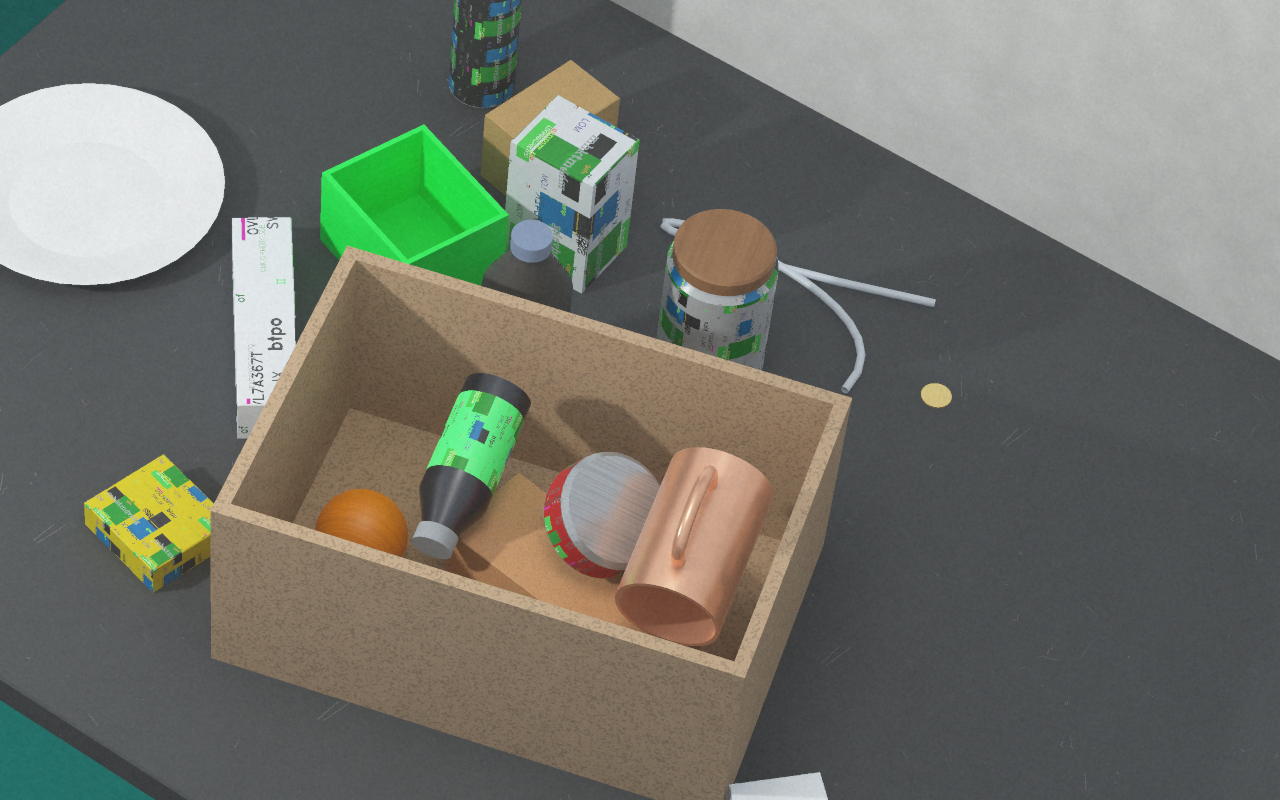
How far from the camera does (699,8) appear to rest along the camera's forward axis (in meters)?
3.14

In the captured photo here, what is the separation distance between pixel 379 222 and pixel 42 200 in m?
0.26

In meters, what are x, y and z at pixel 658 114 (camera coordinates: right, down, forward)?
(0.015, -0.231, 3.117)

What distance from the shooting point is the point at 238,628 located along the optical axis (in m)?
2.70

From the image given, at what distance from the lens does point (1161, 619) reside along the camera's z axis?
2.83 meters

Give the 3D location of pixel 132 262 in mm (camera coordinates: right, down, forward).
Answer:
(-389, -105, 2952)

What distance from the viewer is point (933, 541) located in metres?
2.86

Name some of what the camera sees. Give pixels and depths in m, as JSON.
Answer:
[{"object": "mug", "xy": [694, 546], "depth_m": 2.621}, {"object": "box", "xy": [153, 522], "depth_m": 2.777}]

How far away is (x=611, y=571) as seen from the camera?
2681 millimetres

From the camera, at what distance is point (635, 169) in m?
2.95

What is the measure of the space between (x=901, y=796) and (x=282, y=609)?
0.45 meters

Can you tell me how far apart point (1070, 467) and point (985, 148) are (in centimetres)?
28.6

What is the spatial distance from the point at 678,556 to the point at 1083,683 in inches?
14.38

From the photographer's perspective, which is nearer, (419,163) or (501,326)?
(501,326)

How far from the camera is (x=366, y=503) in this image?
108.27 inches

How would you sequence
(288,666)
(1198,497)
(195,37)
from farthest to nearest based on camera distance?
(195,37)
(1198,497)
(288,666)

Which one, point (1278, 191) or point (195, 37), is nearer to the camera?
point (1278, 191)

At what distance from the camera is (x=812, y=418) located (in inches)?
107.57
